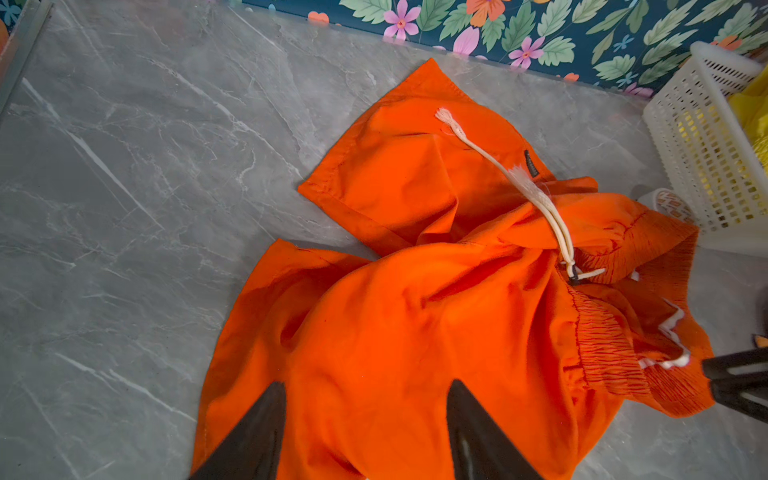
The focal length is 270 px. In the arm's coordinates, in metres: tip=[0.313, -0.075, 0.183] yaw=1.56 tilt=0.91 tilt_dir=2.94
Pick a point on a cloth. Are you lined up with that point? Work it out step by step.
Cloth: pixel (468, 307)
Where the gripper would land, going straight down: (326, 383)
Error right in the picture ≈ 0.132 m
Error up in the picture ≈ 0.058 m
Picture right, in the arm's axes = (cos(yaw), sin(yaw)) = (cos(1.56), sin(1.56)) = (0.011, 1.000)
Picture up, in the arm's axes = (-sin(yaw), cos(yaw)) = (-1.000, 0.011)
Move = error right × picture right + error up × picture up = 0.132 × (0.011, 1.000) + 0.058 × (-1.000, 0.011) = (-0.057, 0.133) m
Goal = tip + move = (0.313, -0.075) + (-0.057, 0.133) = (0.256, 0.058) m
Length of the move = √((-0.057)² + 0.133²) = 0.145 m
Lined up (within 0.02 m)? 0.145 ≥ 0.02, so no
